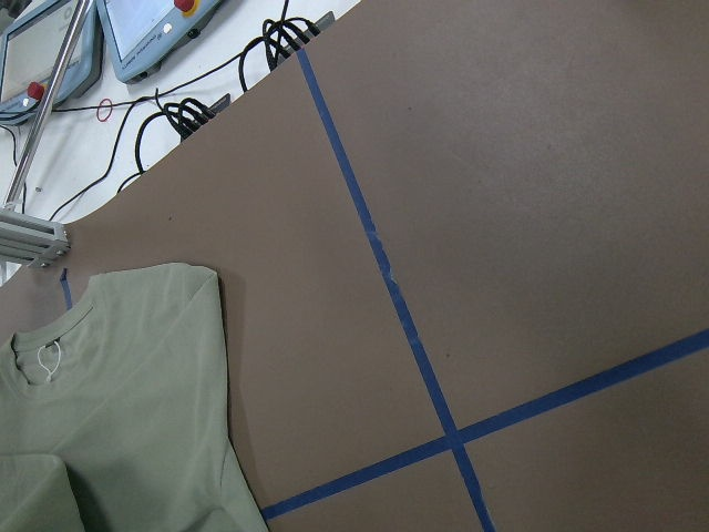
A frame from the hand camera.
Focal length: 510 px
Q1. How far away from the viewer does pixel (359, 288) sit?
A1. The camera is 17.2 inches from pixel (359, 288).

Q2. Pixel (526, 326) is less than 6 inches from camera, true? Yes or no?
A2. No.

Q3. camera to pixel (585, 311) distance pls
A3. Depth: 13.8 inches.

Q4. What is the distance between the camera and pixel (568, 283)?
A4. Close to 14.1 inches.

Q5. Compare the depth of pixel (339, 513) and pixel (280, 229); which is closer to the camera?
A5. Pixel (339, 513) is closer.

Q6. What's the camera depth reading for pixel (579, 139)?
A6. Its depth is about 14.7 inches.

